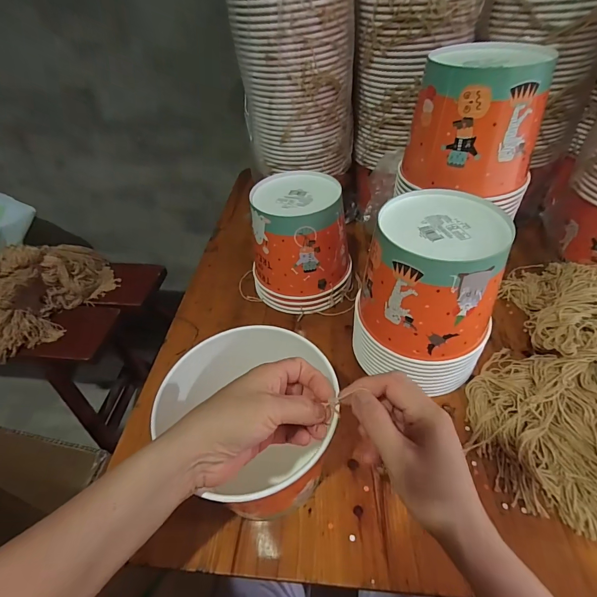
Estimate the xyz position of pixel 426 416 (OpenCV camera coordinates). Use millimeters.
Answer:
(92, 85, 254)

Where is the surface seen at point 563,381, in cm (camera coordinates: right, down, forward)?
(29.7, 9.3, 39.4)

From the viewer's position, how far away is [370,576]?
12.83 inches

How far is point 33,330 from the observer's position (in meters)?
0.807

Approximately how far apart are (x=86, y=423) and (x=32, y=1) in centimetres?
92.4

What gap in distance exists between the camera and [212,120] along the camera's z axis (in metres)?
0.882

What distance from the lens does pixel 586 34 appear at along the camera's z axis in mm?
443

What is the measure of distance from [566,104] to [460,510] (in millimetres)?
576

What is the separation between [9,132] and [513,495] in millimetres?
1233

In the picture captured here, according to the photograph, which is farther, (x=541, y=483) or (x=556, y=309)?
(x=556, y=309)

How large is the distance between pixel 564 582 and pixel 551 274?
16.20 inches

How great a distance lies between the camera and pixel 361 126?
0.578 m

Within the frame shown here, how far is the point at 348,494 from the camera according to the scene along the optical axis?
376 millimetres

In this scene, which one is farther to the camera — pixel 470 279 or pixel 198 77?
pixel 198 77

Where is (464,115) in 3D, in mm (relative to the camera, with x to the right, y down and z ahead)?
(177, -195, 376)

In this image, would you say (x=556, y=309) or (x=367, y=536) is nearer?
(x=367, y=536)

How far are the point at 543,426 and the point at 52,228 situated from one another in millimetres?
1154

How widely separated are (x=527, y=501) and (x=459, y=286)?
0.751 feet

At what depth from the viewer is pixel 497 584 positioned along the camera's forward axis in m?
0.218

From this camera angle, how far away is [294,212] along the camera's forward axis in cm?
46.9

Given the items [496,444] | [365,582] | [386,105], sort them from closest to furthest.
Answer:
1. [365,582]
2. [496,444]
3. [386,105]

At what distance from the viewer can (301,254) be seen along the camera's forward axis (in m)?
0.489

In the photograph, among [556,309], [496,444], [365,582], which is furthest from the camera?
[556,309]
